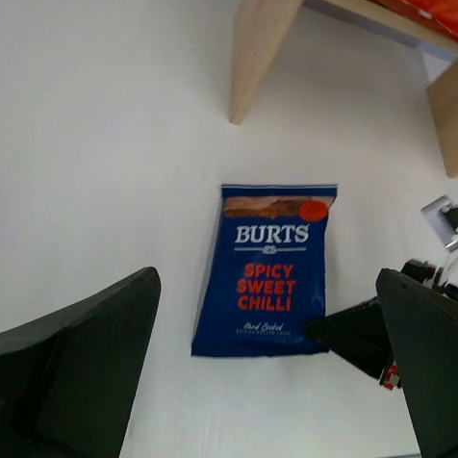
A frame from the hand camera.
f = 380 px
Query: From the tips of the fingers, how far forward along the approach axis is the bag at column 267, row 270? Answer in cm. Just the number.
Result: 13.5
